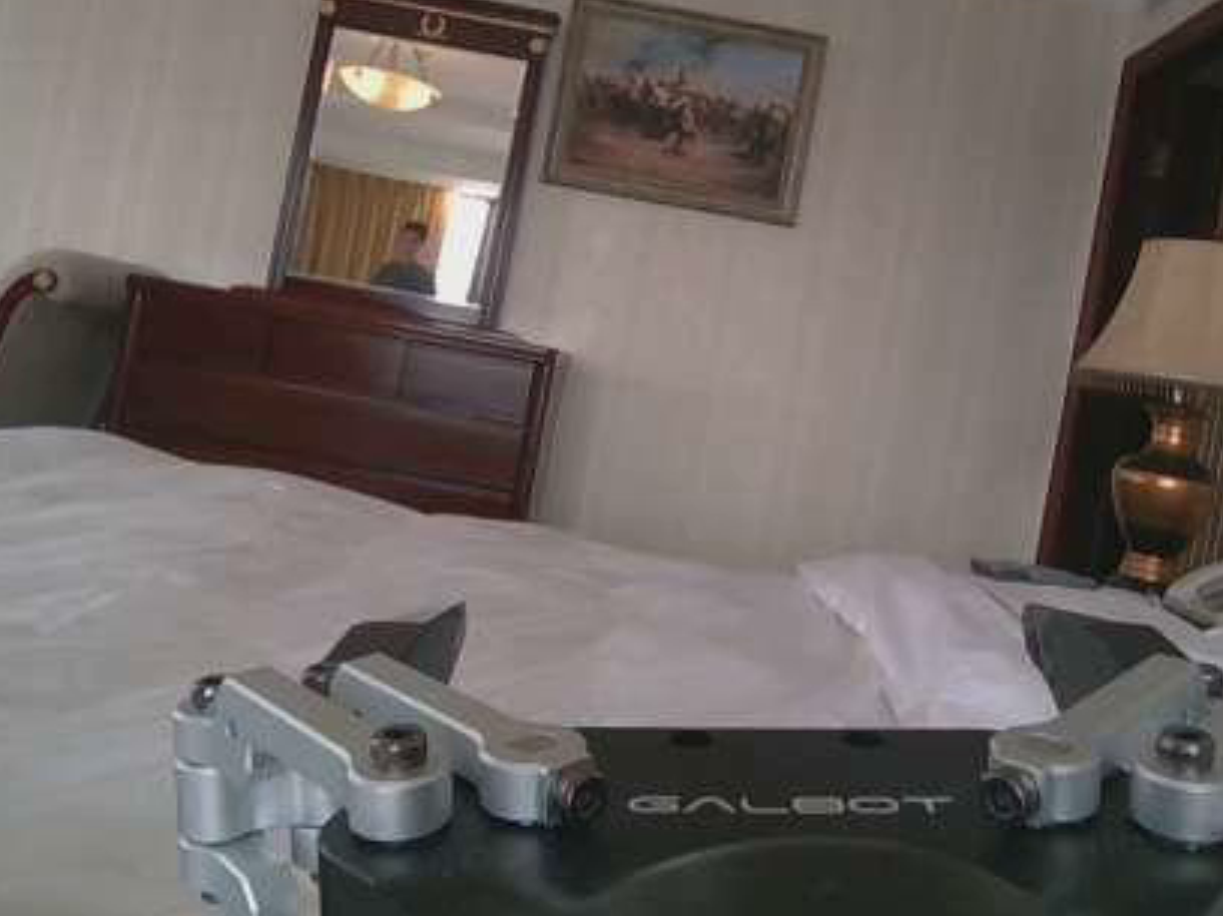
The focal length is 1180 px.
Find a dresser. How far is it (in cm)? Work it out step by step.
Position in the image: (341, 391)
Opposite edges: (123, 341), (543, 435)
Apparent span = sqrt((543 - 123)^2 + (435 - 341)^2) = 430 px
Actual span: about 115.2 cm
Distance from the camera = focal length * actual span / apparent span = 1180 * 115.2 / 430 = 316.1 cm
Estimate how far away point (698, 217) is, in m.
3.690
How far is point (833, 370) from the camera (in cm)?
370.2
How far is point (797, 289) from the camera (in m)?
3.701
